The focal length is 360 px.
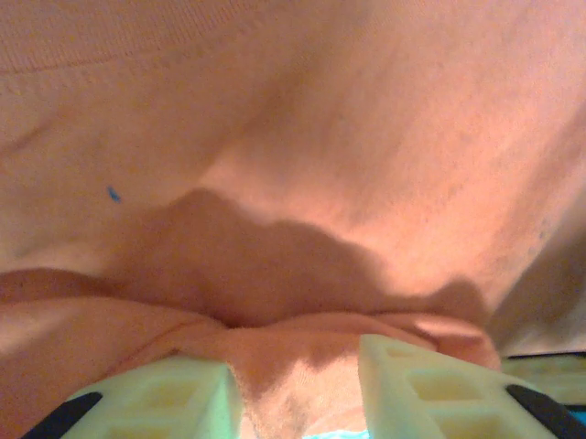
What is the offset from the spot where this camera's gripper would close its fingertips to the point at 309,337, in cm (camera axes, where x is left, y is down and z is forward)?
(-0.2, 0.0, 1.2)

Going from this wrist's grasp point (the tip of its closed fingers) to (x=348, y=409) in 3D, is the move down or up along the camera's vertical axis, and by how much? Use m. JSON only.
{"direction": "down", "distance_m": 0.029}

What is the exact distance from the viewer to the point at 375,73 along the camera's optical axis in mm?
97

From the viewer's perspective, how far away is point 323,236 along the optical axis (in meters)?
0.117

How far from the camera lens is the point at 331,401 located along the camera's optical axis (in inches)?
4.30

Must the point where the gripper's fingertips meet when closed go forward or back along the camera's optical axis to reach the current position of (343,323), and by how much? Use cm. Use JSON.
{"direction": "forward", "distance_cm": 2.7}

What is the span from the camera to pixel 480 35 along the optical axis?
101mm

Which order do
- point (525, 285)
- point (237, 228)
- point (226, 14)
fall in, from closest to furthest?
point (226, 14) < point (237, 228) < point (525, 285)

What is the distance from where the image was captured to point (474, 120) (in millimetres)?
113

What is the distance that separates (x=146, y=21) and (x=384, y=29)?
0.191 feet

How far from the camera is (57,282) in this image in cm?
9.7

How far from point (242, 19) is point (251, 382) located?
8.7 centimetres

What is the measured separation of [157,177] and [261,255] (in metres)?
0.039

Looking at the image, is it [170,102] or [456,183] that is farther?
[456,183]

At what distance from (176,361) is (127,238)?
0.040 meters

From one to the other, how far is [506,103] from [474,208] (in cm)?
3.7

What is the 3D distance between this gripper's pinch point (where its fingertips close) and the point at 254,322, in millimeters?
33

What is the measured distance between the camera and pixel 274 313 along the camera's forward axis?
0.406ft

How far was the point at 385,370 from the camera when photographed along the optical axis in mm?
70

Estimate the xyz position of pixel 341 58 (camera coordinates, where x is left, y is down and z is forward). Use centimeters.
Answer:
(-1.2, -4.2, 9.3)

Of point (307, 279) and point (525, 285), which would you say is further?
point (525, 285)

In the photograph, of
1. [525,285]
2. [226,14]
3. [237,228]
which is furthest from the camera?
[525,285]

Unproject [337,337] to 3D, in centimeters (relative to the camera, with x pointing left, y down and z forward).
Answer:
(-1.3, 3.6, 11.0)

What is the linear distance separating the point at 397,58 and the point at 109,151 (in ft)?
0.260

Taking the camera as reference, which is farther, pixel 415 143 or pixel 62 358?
pixel 415 143

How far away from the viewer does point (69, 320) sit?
91 mm

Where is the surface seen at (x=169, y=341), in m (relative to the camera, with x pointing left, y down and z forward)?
(0.032, 0.031, 0.091)
